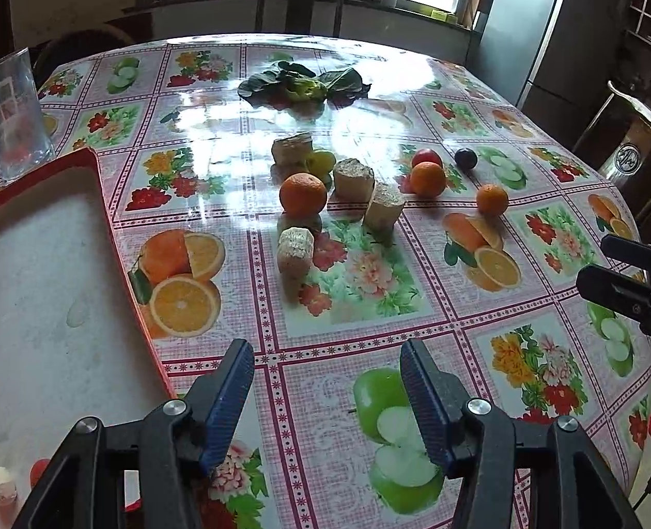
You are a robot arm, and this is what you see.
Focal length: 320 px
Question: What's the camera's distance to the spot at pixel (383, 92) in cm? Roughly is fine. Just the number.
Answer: 42

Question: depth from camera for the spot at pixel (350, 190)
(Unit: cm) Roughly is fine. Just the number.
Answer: 26

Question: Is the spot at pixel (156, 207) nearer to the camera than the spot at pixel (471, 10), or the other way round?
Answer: spot at pixel (156, 207)

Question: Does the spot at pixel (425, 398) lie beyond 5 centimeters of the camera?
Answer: Yes

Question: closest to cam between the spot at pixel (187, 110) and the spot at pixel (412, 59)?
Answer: spot at pixel (187, 110)

